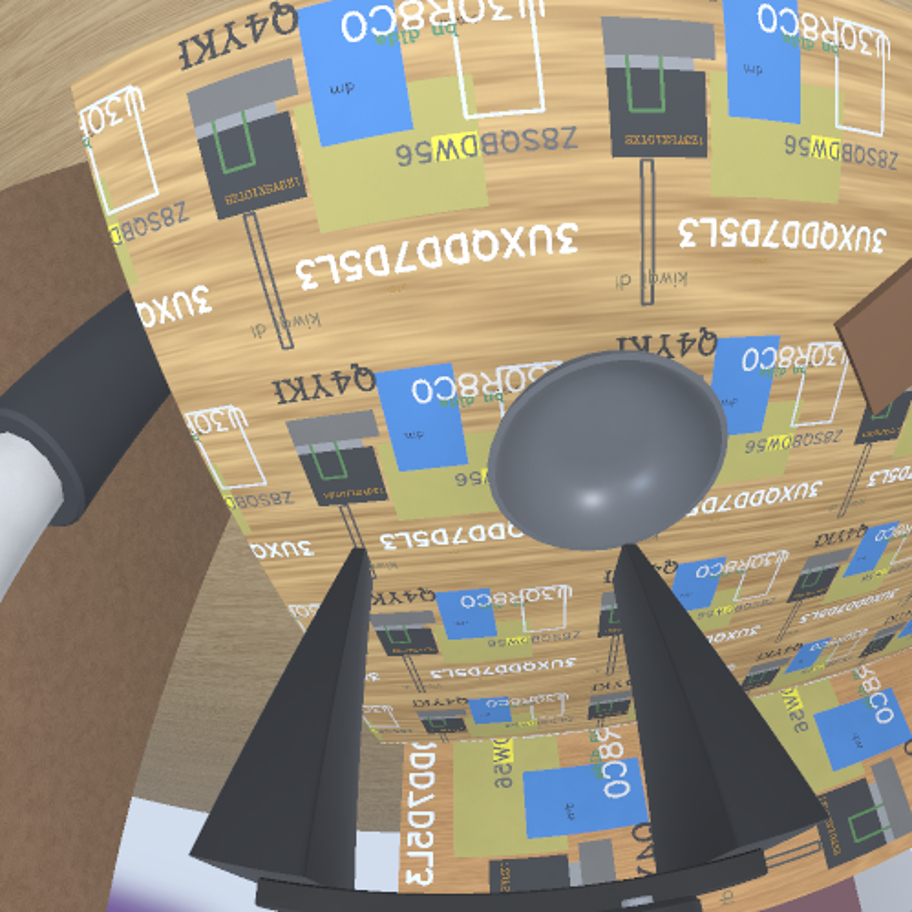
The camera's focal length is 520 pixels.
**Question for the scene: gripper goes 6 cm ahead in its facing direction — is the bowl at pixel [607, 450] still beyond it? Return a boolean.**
true

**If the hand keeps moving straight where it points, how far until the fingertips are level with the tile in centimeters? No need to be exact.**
10

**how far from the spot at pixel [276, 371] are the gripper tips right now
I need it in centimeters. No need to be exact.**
14

